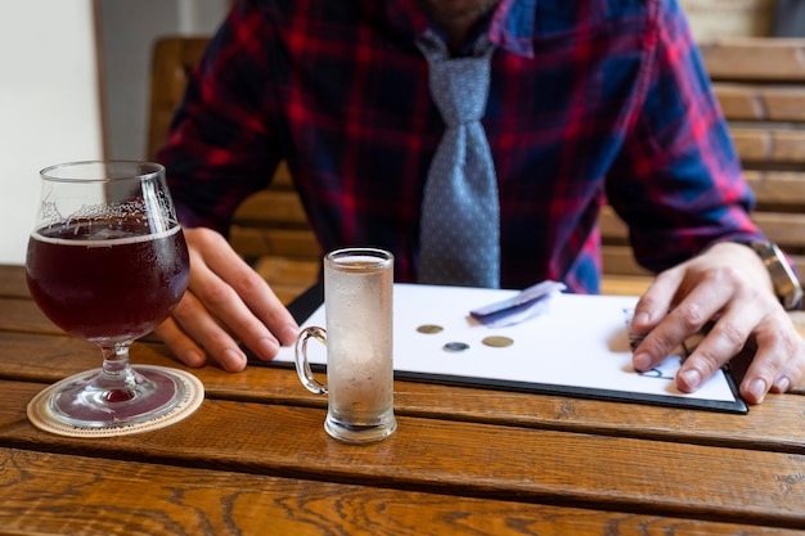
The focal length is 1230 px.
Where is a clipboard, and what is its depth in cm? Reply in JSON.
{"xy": [529, 356], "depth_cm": 79.8}
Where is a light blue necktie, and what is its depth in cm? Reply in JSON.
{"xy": [461, 175], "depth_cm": 108.9}
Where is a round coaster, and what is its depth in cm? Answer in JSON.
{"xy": [125, 429], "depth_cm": 69.8}
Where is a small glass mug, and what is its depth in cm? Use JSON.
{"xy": [356, 346], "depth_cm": 68.9}
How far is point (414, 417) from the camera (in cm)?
71.8
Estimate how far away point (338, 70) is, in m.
1.13
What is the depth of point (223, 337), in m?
0.80
